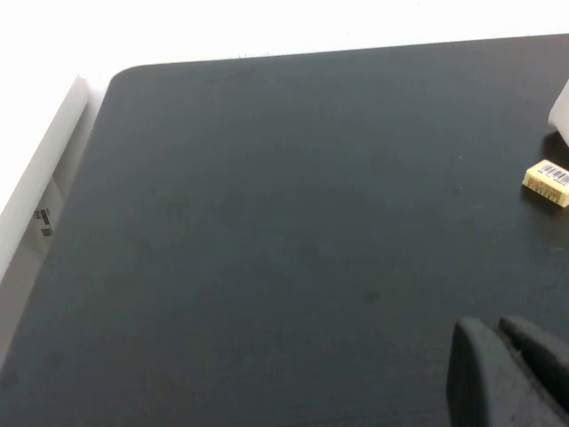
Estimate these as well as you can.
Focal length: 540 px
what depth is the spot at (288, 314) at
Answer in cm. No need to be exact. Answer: 30 centimeters
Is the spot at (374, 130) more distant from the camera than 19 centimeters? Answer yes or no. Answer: Yes
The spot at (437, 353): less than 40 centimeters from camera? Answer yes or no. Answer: Yes
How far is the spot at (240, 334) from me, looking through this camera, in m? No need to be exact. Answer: 0.30 meters
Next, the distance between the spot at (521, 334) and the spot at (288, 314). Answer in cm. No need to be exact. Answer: 21 centimeters
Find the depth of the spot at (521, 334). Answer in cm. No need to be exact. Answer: 10 centimeters
